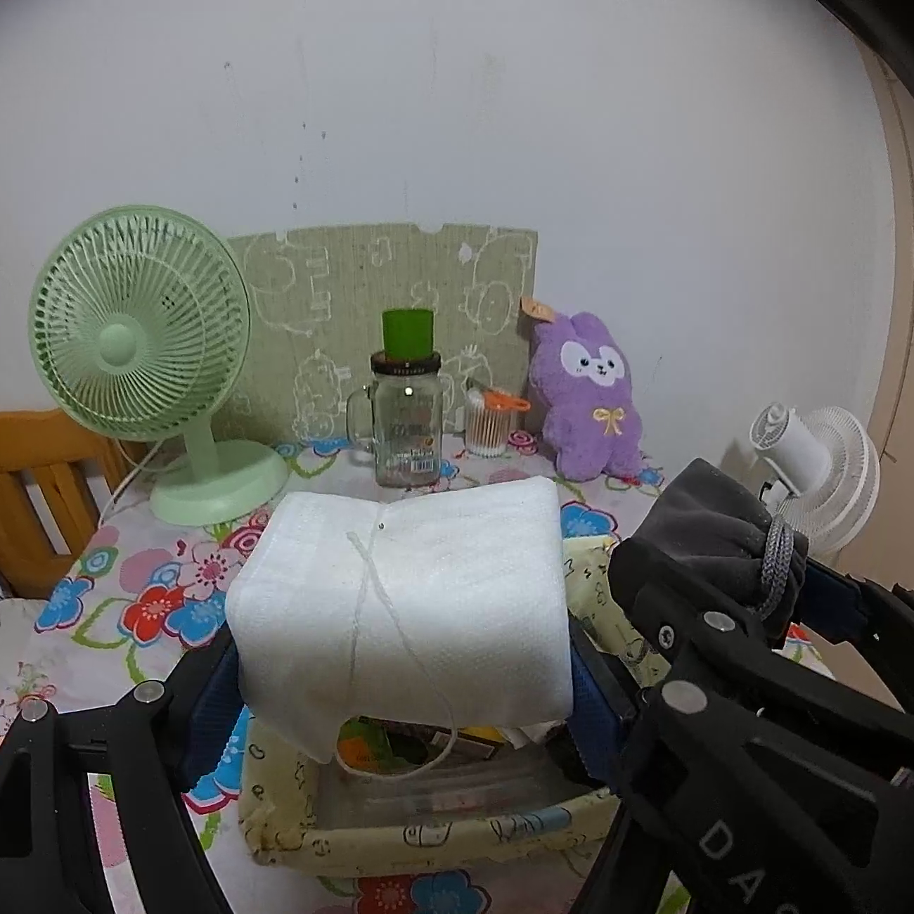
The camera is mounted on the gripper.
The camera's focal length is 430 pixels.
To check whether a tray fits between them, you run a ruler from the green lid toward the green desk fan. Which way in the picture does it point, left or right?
left
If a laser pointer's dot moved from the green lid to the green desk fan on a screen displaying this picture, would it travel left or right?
left
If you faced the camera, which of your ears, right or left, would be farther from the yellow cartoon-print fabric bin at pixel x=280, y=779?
left
